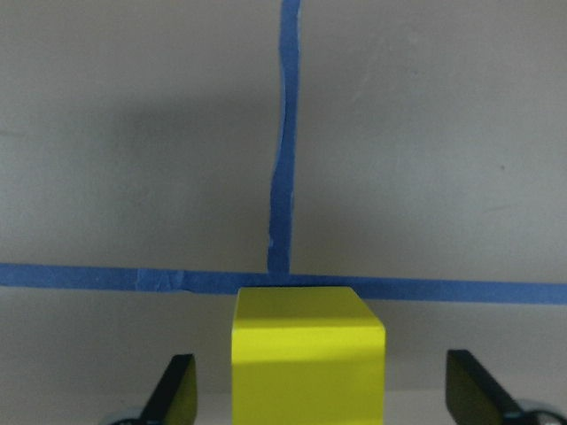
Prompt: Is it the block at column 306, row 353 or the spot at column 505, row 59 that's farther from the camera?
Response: The spot at column 505, row 59 sits farther back.

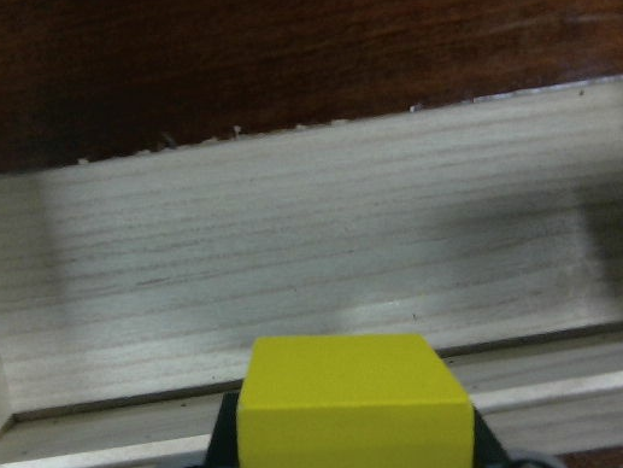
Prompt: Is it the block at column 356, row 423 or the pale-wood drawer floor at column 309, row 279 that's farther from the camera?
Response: The pale-wood drawer floor sits farther back.

